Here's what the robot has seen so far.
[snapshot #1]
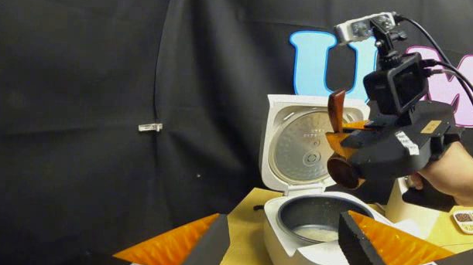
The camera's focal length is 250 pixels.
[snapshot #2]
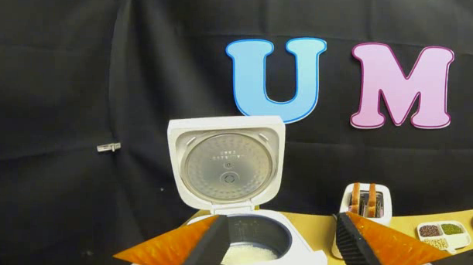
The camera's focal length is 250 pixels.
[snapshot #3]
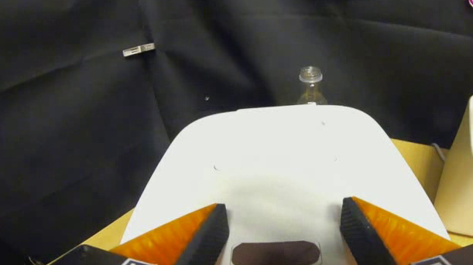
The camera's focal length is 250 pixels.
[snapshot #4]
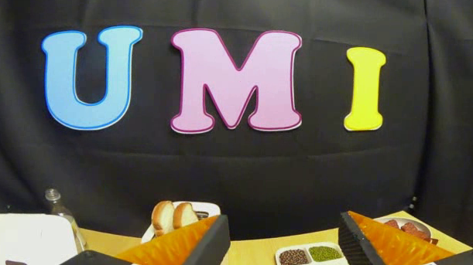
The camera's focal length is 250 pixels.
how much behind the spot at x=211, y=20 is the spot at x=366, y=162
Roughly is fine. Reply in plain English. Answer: Along the optical axis, the spot at x=366, y=162 is offset behind the spot at x=211, y=20 by 110 millimeters.
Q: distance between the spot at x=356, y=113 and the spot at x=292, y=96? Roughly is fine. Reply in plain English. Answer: Measured point to point, the spot at x=356, y=113 and the spot at x=292, y=96 are 219 millimeters apart.
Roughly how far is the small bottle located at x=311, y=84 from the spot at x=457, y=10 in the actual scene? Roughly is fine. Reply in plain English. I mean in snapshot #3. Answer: The spot at x=457, y=10 lies at a distance from the small bottle located at x=311, y=84 of about 364 millimeters.
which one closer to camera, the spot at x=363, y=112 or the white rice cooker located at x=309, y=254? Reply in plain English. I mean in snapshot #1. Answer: Comparing the spot at x=363, y=112 with the white rice cooker located at x=309, y=254, the nearer to the camera is the white rice cooker located at x=309, y=254.
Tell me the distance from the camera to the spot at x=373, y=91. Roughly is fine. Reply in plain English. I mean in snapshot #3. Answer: The camera is separated from the spot at x=373, y=91 by 508 millimeters.
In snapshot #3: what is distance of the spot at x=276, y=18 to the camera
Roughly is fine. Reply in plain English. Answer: From where the picture was taken, the spot at x=276, y=18 is about 531 millimeters away.
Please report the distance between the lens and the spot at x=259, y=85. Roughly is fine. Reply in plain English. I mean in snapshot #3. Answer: From where the picture was taken, the spot at x=259, y=85 is about 686 millimeters away.
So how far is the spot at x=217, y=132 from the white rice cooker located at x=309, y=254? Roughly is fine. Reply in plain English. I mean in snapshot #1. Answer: The distance of the spot at x=217, y=132 from the white rice cooker located at x=309, y=254 is about 676 millimeters.
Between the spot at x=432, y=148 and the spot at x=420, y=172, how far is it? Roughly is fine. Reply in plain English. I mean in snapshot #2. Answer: As the crow flies, the spot at x=420, y=172 to the spot at x=432, y=148 is 104 millimeters.
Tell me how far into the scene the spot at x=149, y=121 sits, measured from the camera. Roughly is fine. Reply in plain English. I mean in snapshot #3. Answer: Along the camera's viewing axis, the spot at x=149, y=121 is 854 millimeters out.
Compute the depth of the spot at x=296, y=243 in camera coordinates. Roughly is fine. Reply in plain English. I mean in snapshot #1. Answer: The distance from the camera to the spot at x=296, y=243 is 404 millimeters.
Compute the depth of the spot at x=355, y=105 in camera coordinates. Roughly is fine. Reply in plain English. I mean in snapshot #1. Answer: Along the camera's viewing axis, the spot at x=355, y=105 is 480 millimeters out.
